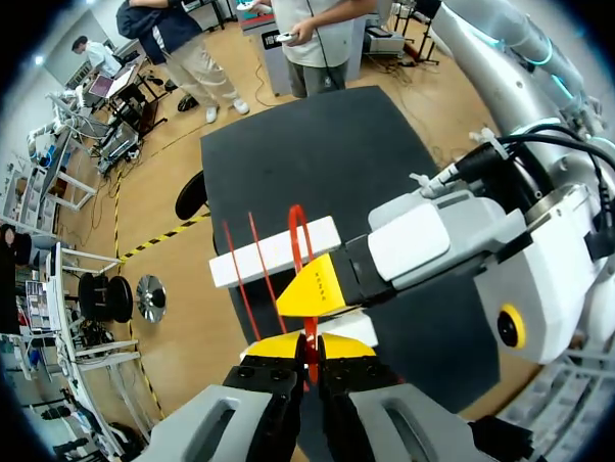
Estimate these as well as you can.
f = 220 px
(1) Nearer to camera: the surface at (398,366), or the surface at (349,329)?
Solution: The surface at (349,329).
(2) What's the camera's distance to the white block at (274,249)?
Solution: 0.431 m.
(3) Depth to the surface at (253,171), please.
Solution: 0.604 m.
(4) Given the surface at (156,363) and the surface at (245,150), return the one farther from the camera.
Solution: The surface at (156,363).
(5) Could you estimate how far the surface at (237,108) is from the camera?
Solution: 1.580 m.
